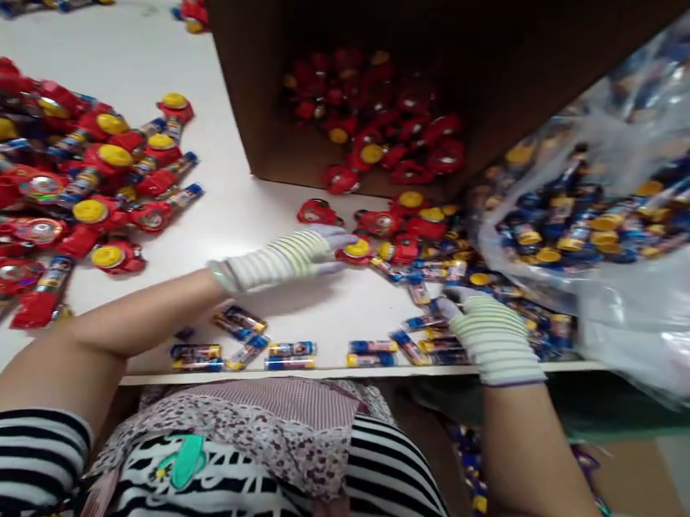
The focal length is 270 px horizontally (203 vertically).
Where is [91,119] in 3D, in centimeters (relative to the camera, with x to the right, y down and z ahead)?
(-40.7, -29.9, 37.2)

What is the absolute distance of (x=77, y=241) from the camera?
32.0cm

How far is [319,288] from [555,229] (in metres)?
0.34

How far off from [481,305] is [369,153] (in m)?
0.36

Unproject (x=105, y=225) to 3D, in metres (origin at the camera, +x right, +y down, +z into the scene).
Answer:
(-0.342, -0.064, 0.330)

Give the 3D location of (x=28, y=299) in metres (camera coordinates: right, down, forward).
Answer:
(-0.417, 0.071, 0.282)

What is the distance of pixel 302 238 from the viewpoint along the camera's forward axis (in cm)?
32.4

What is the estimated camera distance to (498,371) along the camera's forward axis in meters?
0.30

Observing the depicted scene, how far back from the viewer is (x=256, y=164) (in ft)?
1.49

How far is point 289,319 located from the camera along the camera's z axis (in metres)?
0.41

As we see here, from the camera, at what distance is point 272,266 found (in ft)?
0.99

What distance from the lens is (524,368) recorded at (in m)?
0.31

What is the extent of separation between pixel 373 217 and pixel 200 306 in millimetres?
329

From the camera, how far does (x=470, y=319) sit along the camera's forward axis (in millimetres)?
344

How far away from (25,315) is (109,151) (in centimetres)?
31.2

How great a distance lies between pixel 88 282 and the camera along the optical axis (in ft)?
1.13

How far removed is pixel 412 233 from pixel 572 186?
20.5 cm

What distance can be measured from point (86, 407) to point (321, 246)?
11.65 inches
